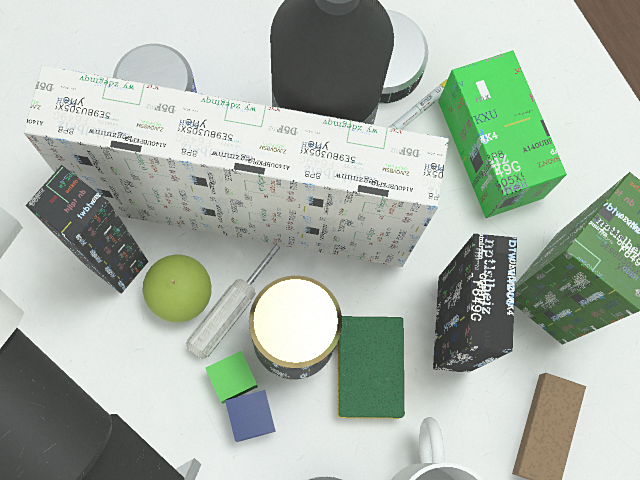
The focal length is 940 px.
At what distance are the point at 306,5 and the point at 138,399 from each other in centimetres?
39.3

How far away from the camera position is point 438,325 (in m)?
0.839

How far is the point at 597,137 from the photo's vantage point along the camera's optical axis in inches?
35.66

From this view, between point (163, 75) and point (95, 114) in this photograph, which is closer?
point (95, 114)

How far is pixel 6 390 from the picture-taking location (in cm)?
39.5

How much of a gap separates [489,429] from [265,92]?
1.233ft

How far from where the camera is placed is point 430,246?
2.870 feet

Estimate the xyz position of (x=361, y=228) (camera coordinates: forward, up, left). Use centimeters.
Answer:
(76.0, 0.9, -3.3)

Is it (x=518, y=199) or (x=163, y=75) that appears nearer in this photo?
(x=163, y=75)

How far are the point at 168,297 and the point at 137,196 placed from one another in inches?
3.52

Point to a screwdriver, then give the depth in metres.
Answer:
(225,313), 0.830 metres

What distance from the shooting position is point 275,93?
72.5 cm

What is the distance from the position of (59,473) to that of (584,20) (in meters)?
0.723

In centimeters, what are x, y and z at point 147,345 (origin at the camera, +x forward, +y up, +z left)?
(84.4, -9.4, 15.4)

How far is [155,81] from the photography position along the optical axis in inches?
30.41

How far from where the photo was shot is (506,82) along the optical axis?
833 millimetres

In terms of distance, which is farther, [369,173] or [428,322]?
[428,322]

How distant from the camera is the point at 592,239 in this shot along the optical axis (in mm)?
681
